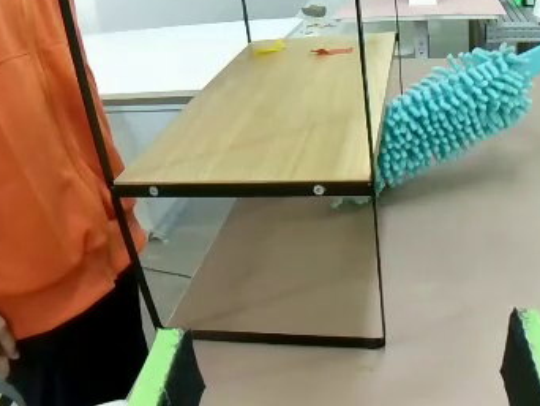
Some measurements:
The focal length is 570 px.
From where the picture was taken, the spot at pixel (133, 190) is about 431mm away.
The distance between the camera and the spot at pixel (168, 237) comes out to 2298mm.
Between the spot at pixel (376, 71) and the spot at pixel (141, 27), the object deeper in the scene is the spot at pixel (141, 27).
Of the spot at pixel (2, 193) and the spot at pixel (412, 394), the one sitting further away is the spot at pixel (2, 193).
